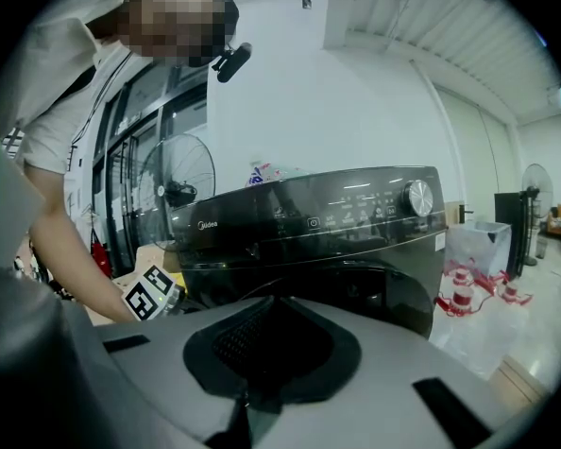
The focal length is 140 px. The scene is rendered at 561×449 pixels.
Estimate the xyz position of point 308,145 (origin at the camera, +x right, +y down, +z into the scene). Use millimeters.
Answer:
(209, -595, 987)

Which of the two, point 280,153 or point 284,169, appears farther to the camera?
point 280,153

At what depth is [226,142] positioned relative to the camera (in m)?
1.05

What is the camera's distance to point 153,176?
153.0 centimetres

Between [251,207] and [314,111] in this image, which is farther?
[314,111]

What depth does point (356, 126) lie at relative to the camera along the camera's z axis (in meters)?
0.93

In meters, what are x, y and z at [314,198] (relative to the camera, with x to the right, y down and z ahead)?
(0.050, -0.039, 0.208)

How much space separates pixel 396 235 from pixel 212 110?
1579mm

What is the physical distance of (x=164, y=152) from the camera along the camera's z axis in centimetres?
151.9

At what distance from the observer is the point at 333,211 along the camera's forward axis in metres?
0.20

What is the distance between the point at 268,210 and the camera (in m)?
0.22

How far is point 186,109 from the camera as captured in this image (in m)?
1.50

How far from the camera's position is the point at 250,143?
3.373 feet

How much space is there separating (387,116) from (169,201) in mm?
1831

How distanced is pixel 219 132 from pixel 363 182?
4.209 feet

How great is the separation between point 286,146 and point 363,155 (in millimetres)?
592

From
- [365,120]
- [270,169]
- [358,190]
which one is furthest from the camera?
[365,120]

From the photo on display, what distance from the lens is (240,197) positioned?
0.23 meters

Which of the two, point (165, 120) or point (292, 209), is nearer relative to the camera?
point (292, 209)

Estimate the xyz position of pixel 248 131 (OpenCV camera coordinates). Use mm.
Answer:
(-253, -743, 1021)

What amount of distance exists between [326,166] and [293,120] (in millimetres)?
454

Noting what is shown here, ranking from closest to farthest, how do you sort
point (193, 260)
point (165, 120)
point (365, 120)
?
point (193, 260)
point (365, 120)
point (165, 120)

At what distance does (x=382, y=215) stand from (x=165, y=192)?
1061mm
